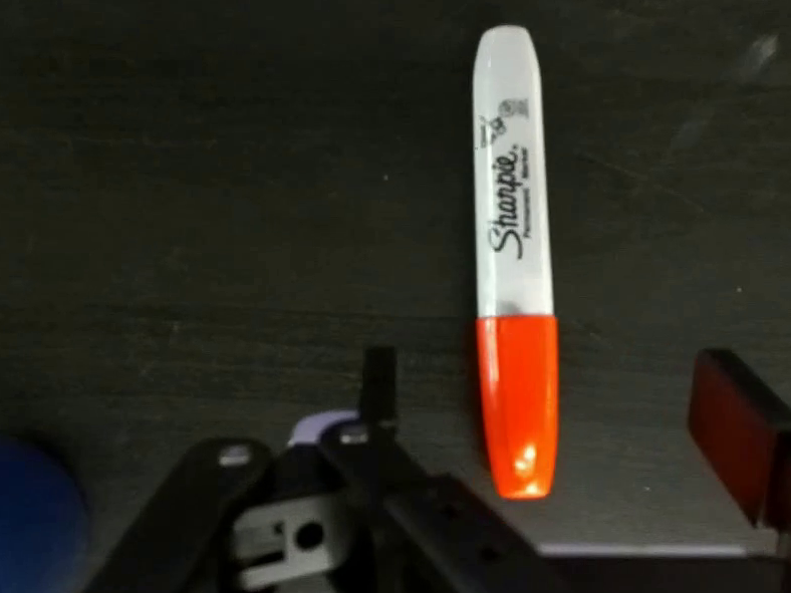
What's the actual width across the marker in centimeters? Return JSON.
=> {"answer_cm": 2.1}
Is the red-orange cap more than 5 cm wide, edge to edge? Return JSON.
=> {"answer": false}
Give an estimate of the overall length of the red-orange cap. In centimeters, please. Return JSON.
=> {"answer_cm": 5.2}
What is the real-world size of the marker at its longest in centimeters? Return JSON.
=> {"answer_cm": 14.2}
